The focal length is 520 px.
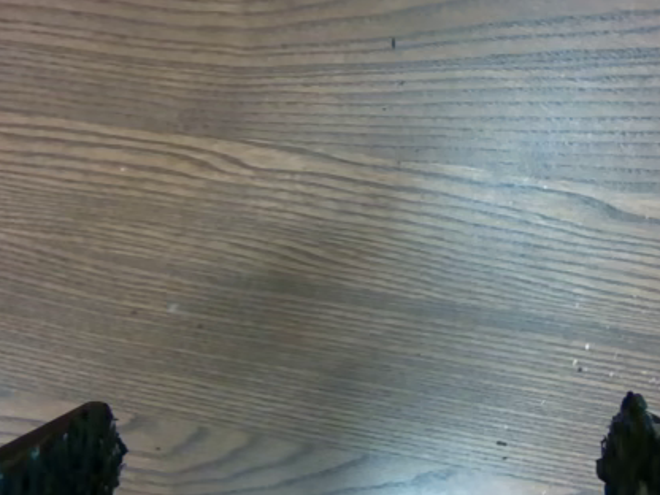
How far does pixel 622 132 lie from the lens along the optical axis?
25.8 centimetres

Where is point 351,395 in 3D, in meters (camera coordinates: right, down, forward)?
(0.012, 0.083, 0.286)

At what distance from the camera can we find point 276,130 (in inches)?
11.27

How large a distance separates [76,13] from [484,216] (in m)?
0.255

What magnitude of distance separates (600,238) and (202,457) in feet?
0.830

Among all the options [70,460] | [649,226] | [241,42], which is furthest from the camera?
[241,42]

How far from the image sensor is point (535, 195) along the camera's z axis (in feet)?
0.872

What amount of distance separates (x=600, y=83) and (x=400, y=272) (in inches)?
5.68

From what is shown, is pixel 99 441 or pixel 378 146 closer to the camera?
pixel 99 441

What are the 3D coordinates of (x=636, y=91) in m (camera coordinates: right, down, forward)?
(0.160, -0.082, 0.256)

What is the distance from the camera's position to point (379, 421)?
0.284 meters

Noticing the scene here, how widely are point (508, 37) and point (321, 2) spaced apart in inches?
4.02

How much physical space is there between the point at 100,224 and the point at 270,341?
0.118 metres

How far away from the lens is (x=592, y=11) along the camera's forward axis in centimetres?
25.8

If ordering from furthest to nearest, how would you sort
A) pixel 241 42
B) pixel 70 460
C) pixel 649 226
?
pixel 241 42 → pixel 649 226 → pixel 70 460

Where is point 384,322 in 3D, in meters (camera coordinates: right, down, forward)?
(0.030, 0.041, 0.281)

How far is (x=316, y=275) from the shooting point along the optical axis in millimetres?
286

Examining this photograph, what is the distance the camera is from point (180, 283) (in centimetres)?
29.9

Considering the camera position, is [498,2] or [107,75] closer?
[498,2]

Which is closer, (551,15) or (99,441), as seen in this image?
(99,441)

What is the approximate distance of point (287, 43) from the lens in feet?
0.931

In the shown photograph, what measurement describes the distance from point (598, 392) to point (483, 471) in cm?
7.6

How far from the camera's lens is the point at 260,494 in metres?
0.297
